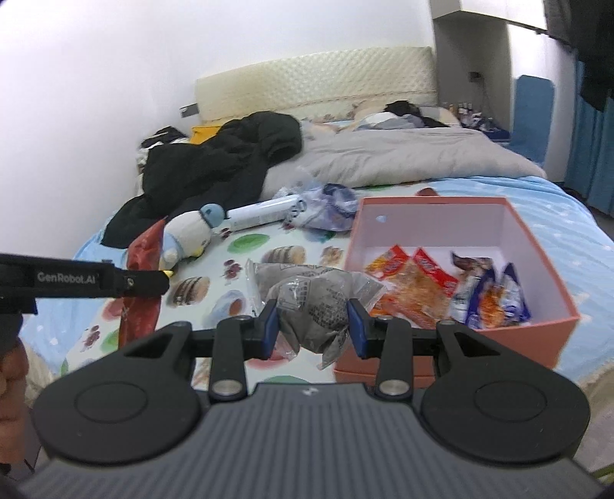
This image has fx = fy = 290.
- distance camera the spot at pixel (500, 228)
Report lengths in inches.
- The spot at pixel (500, 228) sits about 19 in away.
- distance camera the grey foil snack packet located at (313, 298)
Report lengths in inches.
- The grey foil snack packet located at (313, 298) sits about 5 in away.
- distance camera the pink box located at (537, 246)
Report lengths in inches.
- The pink box located at (537, 246) sits about 13 in away.
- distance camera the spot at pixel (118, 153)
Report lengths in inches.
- The spot at pixel (118, 153) sits about 61 in away.
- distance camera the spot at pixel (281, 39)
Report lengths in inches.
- The spot at pixel (281, 39) sits about 67 in away.
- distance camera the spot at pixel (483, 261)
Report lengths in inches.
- The spot at pixel (483, 261) sits about 16 in away.
